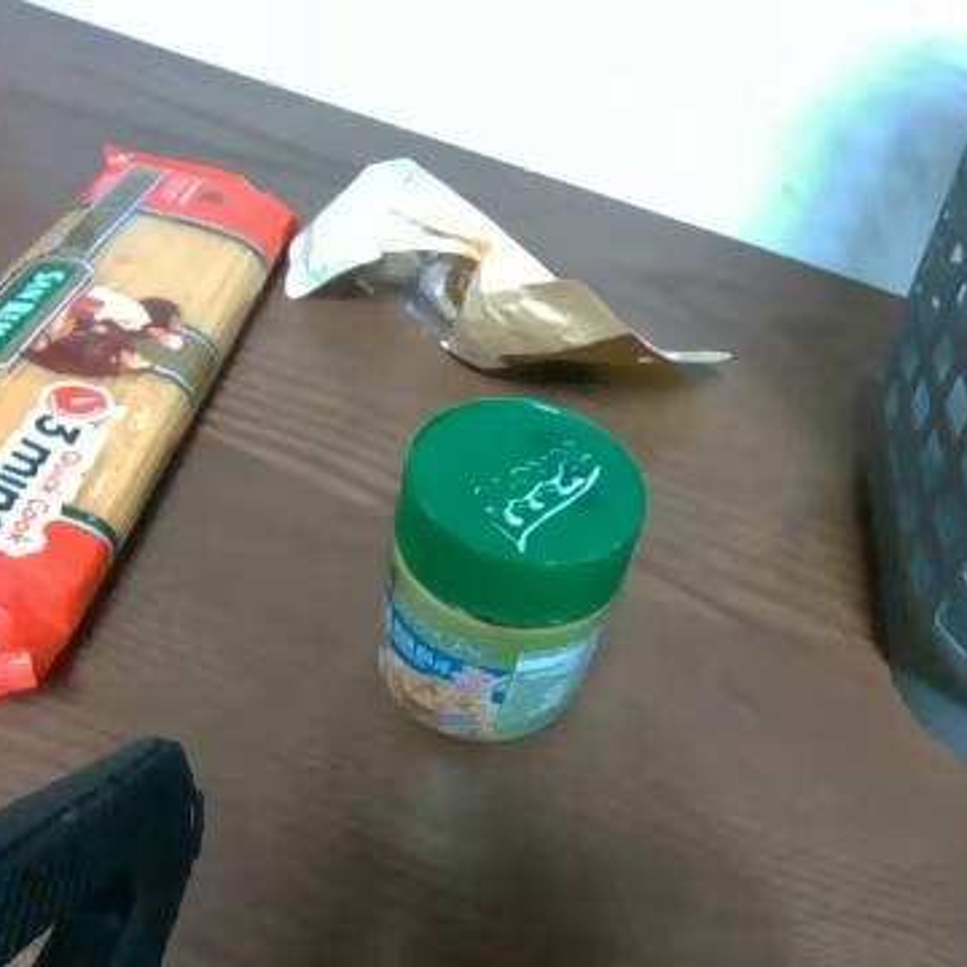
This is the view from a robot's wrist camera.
**In a copy of this image mirrored top-to-bottom, is the green-lidded jar to the right or left of the red spaghetti pack?**
right

**Excluding the object nearer the left edge of the view, which one remains, the red spaghetti pack or the green-lidded jar?**
the green-lidded jar

**A laser rangefinder at the camera fires one pulse that strikes both the red spaghetti pack and the crumpled beige packet located at (460, 267). Does the reflection off the red spaghetti pack come back later?**
no

**Would the crumpled beige packet located at (460, 267) need a longer hook than the red spaghetti pack to pull it in to the camera?**
yes

**Treating the picture as a map oriented with south at the top, which is further south: the crumpled beige packet located at (460, 267) or the red spaghetti pack?**
the crumpled beige packet

